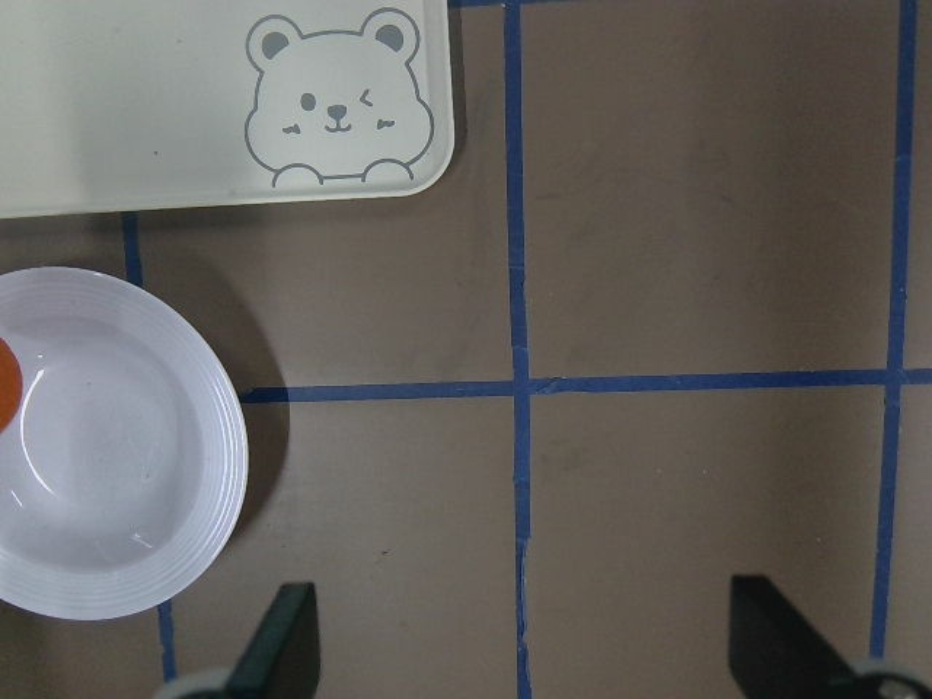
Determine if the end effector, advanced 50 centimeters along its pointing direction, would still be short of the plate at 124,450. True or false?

False

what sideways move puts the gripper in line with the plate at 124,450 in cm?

left: 23.7

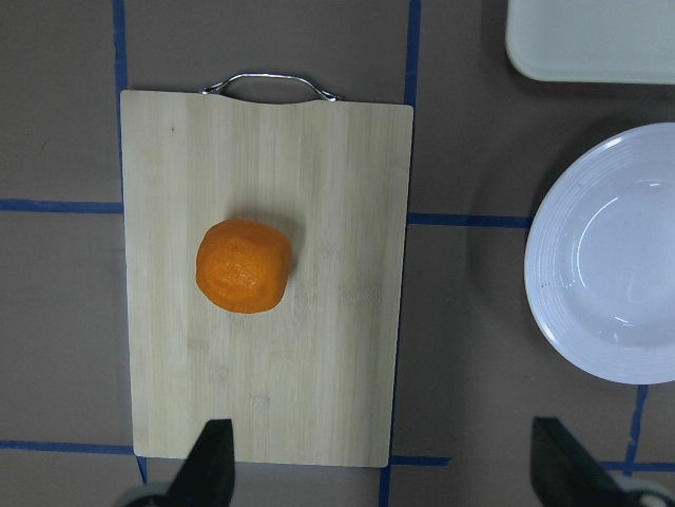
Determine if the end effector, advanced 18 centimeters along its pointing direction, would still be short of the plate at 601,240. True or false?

True

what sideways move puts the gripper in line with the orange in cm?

left: 8.3

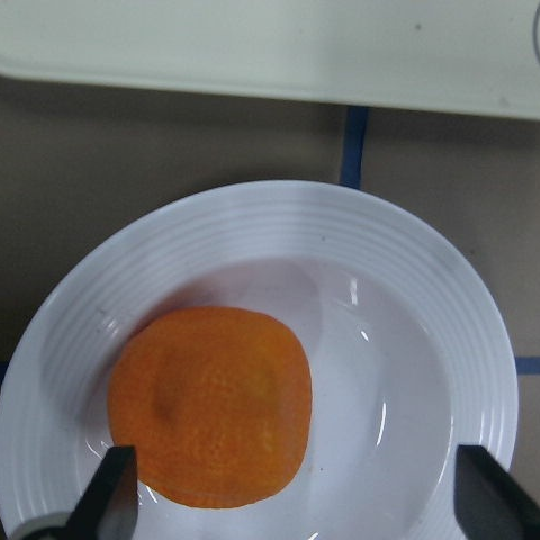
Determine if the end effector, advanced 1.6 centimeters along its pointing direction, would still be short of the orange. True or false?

True

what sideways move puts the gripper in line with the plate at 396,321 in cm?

right: 5.7

